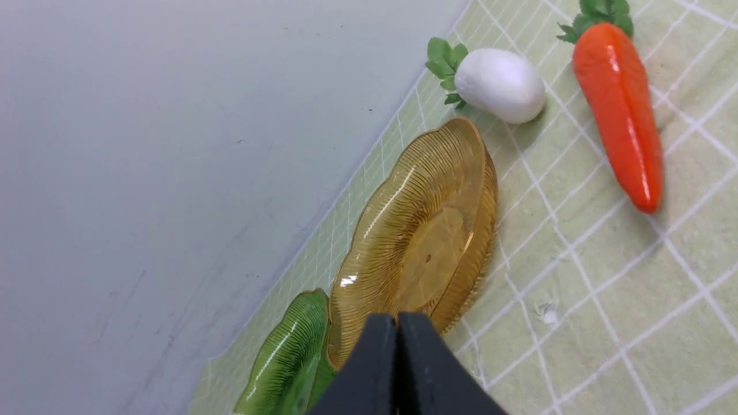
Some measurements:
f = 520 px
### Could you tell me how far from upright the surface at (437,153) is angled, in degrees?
36

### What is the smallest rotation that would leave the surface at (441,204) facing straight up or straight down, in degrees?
5

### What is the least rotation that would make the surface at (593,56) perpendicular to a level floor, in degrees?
79

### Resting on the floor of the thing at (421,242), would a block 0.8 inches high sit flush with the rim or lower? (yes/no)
Yes

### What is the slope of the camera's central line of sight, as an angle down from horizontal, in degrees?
18

